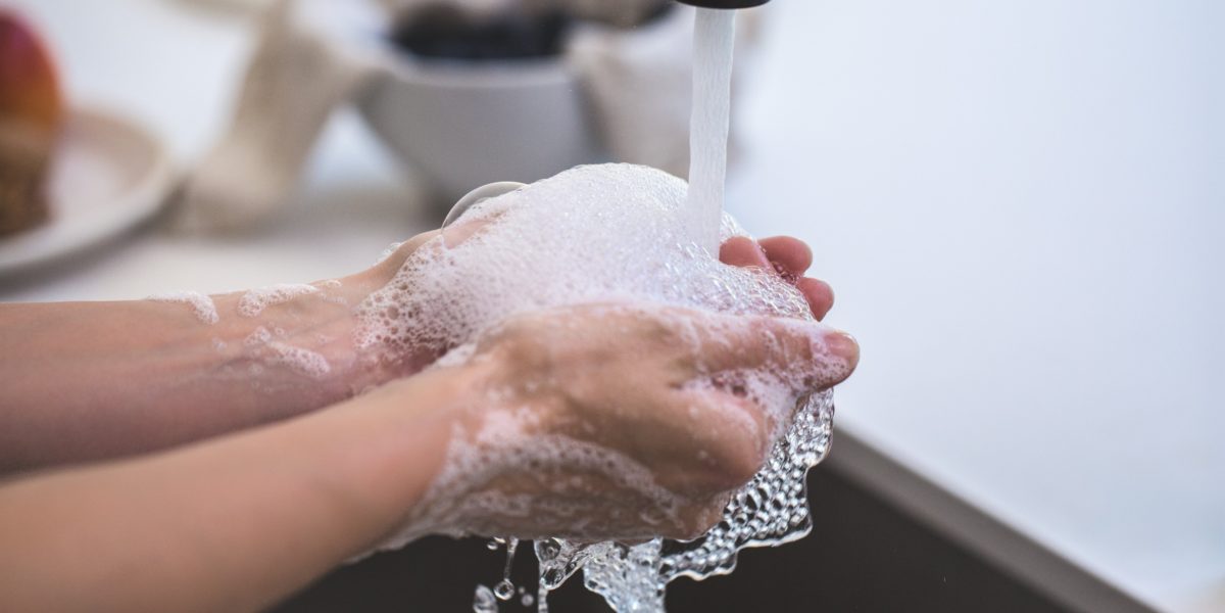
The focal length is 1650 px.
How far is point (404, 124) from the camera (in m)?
0.922
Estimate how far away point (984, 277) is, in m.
0.884
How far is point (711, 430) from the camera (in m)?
0.579
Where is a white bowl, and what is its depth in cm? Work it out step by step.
Pixel: (482, 119)
Edges: (359, 106), (594, 131)
Size in the image = √((594 − 359)² + (131 − 106)²) = 236 px
True size ≈ 13.0 cm
Depth = focal length × true size ÷ size in the image = 1650 × 13.0 ÷ 236 = 90.9 cm
